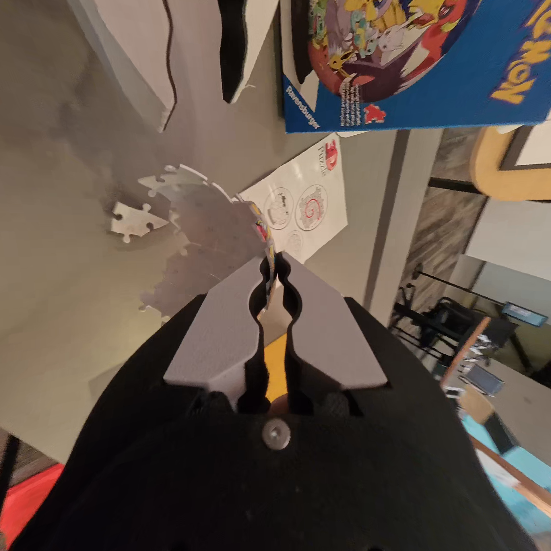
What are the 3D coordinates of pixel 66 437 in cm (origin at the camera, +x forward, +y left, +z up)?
(24.0, 21.8, -16.8)

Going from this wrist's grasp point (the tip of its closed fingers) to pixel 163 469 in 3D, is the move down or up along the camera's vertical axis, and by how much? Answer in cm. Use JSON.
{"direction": "down", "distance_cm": 5.2}

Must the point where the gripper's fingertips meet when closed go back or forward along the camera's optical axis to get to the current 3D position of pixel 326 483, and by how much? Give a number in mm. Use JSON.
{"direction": "back", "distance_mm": 110}

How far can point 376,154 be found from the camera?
0.370 m

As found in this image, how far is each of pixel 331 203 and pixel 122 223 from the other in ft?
0.893

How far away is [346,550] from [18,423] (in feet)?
1.014

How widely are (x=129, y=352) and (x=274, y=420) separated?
0.252 meters

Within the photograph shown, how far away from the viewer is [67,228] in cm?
17.3

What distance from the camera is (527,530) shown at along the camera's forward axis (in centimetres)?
331.9

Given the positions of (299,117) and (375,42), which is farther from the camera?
(299,117)

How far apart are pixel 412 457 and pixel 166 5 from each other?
0.141 m

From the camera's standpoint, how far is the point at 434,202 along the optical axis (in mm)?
2439

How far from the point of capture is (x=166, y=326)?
8.1 cm

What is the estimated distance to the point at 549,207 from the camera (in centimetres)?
310.7

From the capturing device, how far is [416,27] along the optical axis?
152mm

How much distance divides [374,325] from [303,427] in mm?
46

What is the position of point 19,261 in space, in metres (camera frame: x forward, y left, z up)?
(0.165, 0.182, 0.010)

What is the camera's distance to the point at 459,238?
369.3 cm

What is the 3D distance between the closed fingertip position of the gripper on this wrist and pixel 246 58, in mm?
99

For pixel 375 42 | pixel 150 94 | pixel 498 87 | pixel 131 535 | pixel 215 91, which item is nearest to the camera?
pixel 131 535

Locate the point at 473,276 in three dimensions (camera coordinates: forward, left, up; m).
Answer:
(4.686, -4.011, -0.015)

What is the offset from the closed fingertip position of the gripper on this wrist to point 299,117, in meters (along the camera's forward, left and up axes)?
(0.070, -0.023, 0.138)

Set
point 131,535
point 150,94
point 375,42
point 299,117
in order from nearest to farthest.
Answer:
point 131,535
point 150,94
point 375,42
point 299,117

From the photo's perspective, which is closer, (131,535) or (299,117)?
(131,535)

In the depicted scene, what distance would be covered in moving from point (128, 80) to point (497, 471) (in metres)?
4.691

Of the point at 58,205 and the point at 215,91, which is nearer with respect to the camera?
the point at 58,205

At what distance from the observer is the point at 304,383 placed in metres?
0.072
